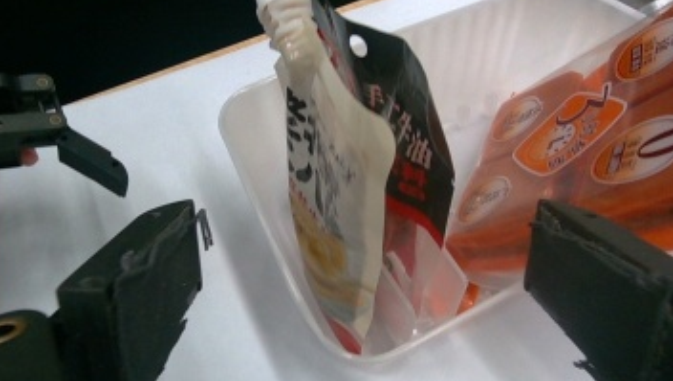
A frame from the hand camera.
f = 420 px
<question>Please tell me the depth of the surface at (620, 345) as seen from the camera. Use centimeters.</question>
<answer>7.0 cm.</answer>
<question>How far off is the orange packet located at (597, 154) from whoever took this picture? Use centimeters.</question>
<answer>18.1 cm.</answer>
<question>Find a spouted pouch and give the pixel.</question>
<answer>(345, 190)</answer>
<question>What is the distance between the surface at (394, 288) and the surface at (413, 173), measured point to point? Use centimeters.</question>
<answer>5.7 cm.</answer>
